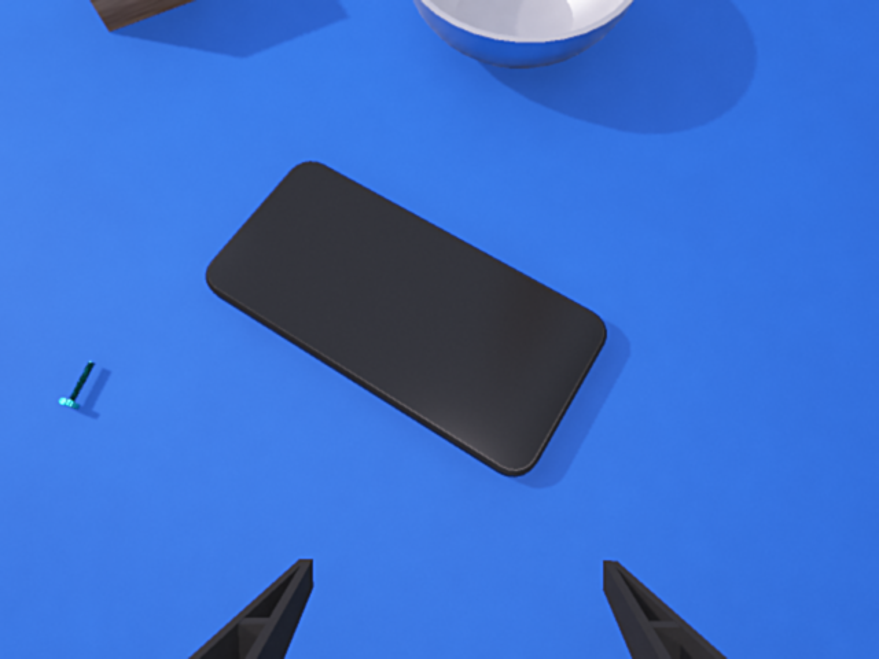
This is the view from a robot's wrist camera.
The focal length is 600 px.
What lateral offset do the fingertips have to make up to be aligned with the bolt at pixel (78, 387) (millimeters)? Close to 149 mm to the left.
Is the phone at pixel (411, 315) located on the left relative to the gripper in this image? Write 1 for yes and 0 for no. 1
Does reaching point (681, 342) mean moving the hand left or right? It's right for point (681, 342).
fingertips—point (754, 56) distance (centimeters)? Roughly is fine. 30 cm from the fingertips.
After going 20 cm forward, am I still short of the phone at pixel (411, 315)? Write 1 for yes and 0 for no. 0
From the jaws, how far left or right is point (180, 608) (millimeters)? About 97 mm to the left.
